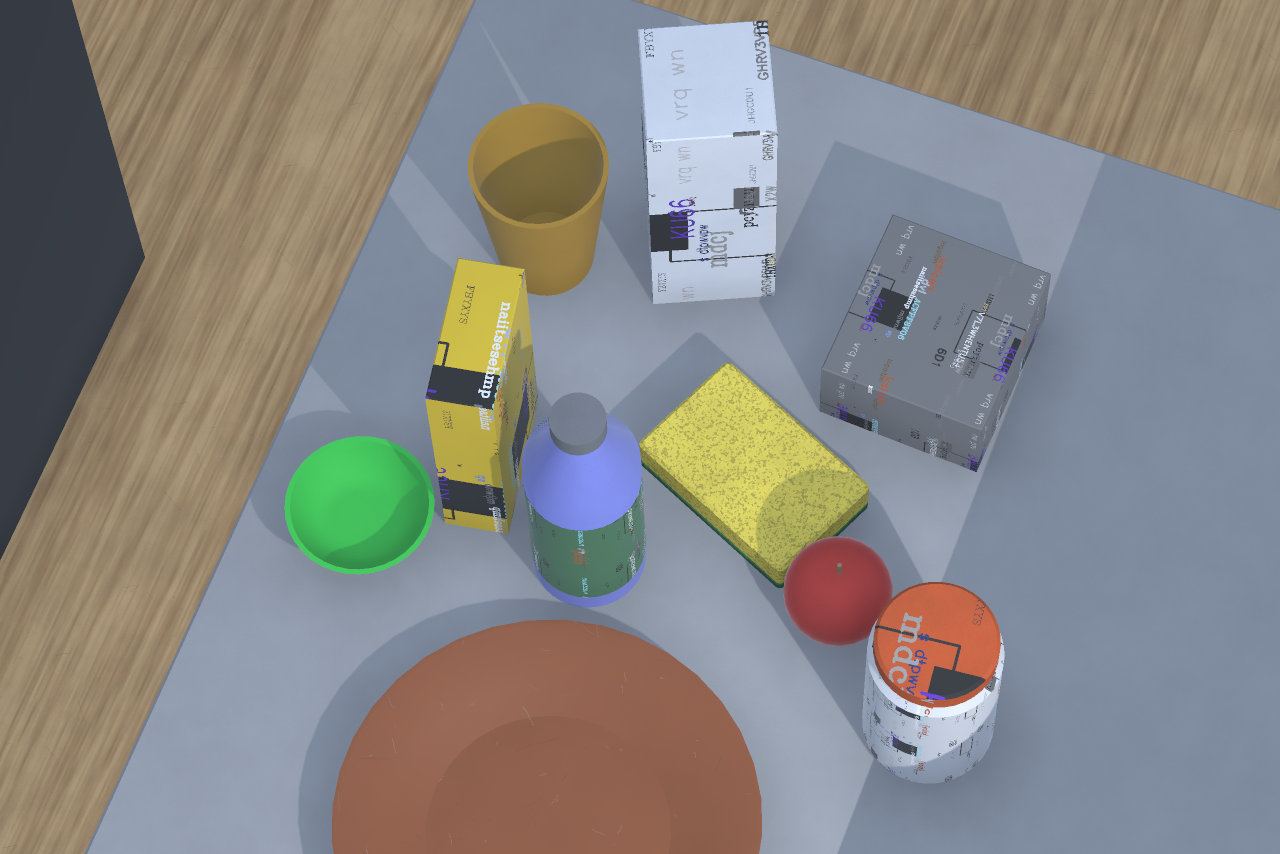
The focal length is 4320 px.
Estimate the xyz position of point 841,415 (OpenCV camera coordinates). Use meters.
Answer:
(0.113, -0.006, 2.424)

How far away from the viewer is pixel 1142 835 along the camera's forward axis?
7.631ft

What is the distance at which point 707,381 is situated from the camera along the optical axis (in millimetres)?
2411

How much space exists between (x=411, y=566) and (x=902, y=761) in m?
0.30

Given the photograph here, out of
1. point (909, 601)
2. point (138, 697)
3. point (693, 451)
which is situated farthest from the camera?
point (138, 697)

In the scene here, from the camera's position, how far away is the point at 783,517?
2.38 m

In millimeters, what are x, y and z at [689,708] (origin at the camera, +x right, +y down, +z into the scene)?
(27, 153, 2343)

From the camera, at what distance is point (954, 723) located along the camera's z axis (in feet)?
7.39

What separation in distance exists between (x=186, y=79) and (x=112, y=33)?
71 mm

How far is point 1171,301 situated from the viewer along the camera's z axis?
245.6cm

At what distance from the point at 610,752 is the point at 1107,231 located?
0.42 m

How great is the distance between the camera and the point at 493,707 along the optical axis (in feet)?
7.73

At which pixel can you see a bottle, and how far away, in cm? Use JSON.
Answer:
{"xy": [584, 503], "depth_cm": 226.5}

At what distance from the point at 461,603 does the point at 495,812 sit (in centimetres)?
12.5

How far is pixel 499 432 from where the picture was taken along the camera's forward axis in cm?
229.4

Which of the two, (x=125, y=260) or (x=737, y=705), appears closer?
(x=737, y=705)

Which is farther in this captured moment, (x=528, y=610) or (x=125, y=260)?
(x=125, y=260)

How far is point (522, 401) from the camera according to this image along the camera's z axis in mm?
2369

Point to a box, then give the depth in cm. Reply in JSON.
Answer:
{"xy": [709, 160], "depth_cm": 230.6}
